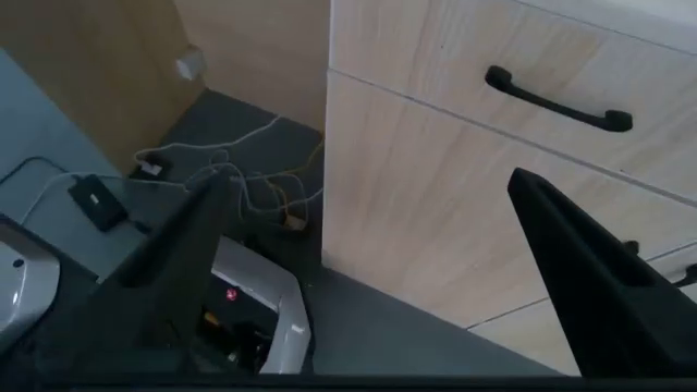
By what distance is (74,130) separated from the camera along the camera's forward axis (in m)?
1.195

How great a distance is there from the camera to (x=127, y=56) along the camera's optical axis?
1036 millimetres

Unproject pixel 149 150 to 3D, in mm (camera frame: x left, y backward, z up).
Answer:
(725, -1284, 163)

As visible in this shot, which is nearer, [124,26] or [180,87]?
[124,26]

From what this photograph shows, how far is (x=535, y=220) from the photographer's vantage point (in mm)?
109

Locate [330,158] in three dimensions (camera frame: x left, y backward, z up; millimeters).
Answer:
(27, -553, 58)

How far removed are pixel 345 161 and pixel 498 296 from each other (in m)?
0.469

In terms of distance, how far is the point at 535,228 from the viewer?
109 mm

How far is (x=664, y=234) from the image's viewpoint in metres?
0.409

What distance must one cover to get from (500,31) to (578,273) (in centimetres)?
24.2

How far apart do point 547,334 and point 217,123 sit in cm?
125.4

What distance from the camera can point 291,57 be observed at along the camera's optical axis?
1.080 metres

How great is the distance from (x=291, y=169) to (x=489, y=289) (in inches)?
31.05

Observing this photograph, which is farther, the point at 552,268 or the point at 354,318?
the point at 354,318

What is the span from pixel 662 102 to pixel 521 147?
12.1 centimetres

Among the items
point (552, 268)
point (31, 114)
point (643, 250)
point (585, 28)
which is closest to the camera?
point (552, 268)

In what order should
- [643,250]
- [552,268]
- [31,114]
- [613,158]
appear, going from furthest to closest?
[31,114] > [643,250] > [613,158] > [552,268]

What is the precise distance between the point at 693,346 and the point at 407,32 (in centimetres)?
29.4

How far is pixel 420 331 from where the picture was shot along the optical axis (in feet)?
3.343

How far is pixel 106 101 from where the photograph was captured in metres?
1.047

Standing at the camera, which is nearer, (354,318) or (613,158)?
(613,158)

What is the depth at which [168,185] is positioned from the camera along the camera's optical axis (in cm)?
124.1

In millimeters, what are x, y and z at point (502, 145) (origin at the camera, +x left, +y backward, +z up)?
(-168, -381, 54)
